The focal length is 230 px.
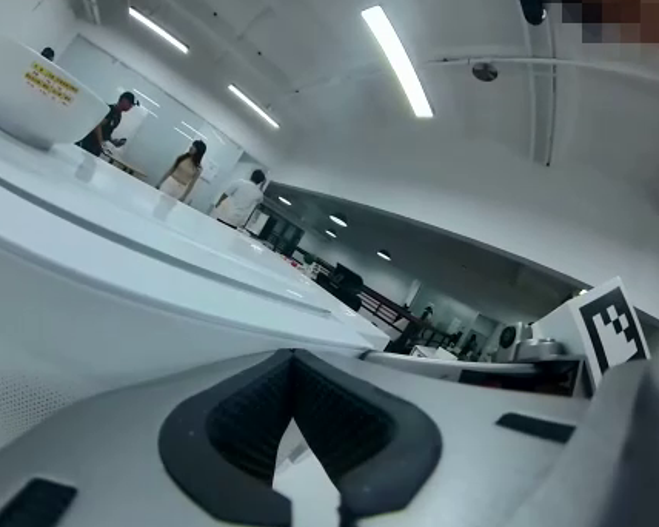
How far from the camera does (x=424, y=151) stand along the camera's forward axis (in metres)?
3.23

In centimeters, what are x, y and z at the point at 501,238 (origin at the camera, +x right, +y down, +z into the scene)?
(207.5, -26.0, 254.5)

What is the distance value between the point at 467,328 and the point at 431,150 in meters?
3.20

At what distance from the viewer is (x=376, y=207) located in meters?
3.54

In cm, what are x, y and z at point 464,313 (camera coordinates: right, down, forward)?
(252.5, 95.9, 416.5)

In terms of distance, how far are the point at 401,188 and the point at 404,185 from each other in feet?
0.21

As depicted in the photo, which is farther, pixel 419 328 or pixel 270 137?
pixel 270 137

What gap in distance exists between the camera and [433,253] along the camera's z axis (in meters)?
4.31

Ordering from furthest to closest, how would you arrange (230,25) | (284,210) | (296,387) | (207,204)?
(284,210)
(207,204)
(230,25)
(296,387)

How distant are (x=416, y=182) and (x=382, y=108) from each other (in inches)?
53.38

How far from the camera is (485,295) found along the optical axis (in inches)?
153.64

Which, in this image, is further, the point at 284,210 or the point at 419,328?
the point at 284,210

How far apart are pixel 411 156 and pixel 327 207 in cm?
228.9

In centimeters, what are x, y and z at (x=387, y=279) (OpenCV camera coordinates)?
(112.3, 32.0, 455.4)

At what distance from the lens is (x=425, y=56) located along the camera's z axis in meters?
2.04

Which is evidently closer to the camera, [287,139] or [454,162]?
[454,162]

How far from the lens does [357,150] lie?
3.90m

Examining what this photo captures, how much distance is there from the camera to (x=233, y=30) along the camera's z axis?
261.2cm

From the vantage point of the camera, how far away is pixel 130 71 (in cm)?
241.6

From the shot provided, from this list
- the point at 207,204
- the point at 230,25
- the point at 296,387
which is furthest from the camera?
the point at 207,204

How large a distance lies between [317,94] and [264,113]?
106.5 centimetres

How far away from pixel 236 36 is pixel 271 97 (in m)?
1.53

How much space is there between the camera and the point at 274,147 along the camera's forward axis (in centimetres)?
504.5
